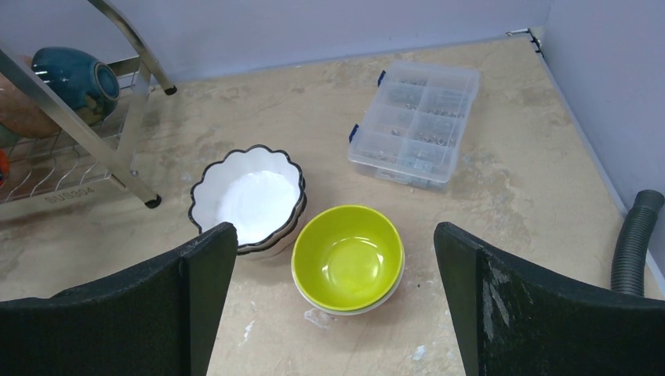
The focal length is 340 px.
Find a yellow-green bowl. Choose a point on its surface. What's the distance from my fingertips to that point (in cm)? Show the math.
Where the fingertips would meet: pixel (335, 228), depth ≈ 15.0 cm
Yellow-green bowl: pixel (347, 258), depth ≈ 38.8 cm
Forward = object depth − fingertip depth = 38.8 − 15.0 = 23.8 cm
Right of the fingertips ≈ 1.2 cm
Down from the fingertips ≈ 5.9 cm
Total distance = √(forward² + right² + down²) = √(23.8² + 1.2² + 5.9²) = 24.5 cm
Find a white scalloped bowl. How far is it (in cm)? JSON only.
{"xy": [248, 192], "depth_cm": 45.0}
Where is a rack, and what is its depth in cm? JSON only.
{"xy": [70, 168], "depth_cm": 57.5}
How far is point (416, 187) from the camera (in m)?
0.450
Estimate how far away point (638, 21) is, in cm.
39.3
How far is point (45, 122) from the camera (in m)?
0.520
